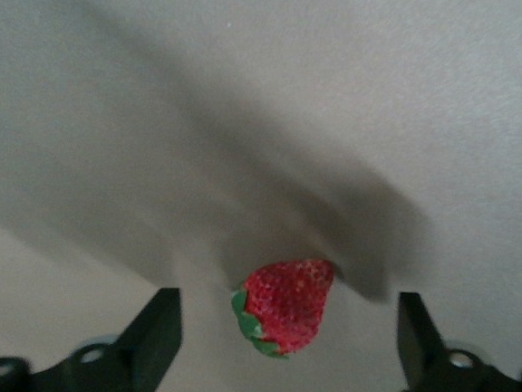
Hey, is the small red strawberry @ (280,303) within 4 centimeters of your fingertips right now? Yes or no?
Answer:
Yes
